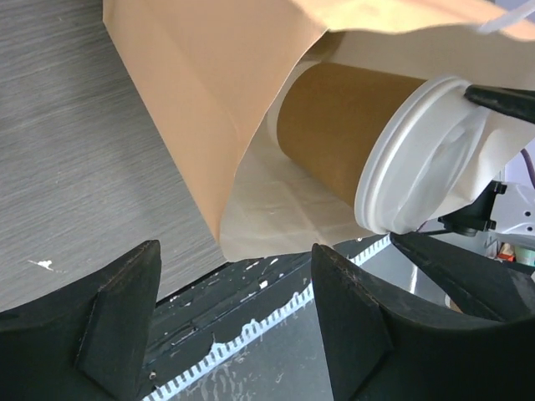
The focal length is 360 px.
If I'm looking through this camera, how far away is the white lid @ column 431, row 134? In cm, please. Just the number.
16.8
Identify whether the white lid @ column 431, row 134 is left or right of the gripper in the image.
right
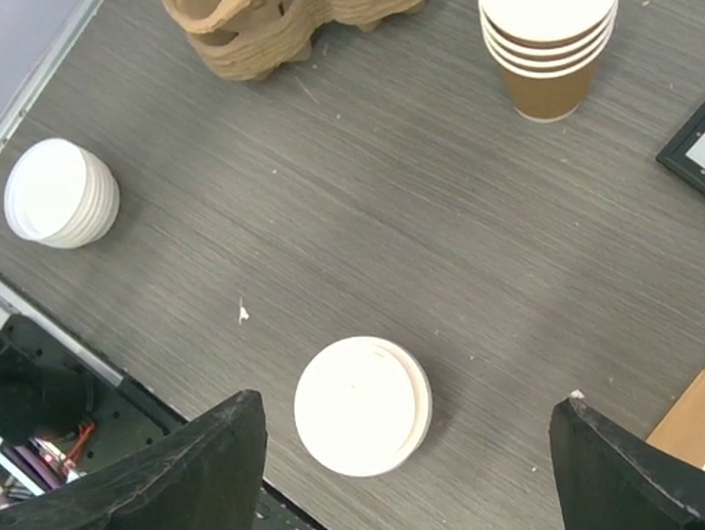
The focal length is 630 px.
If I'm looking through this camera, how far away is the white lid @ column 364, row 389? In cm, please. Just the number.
39.3
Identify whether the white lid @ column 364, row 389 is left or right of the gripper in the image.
left
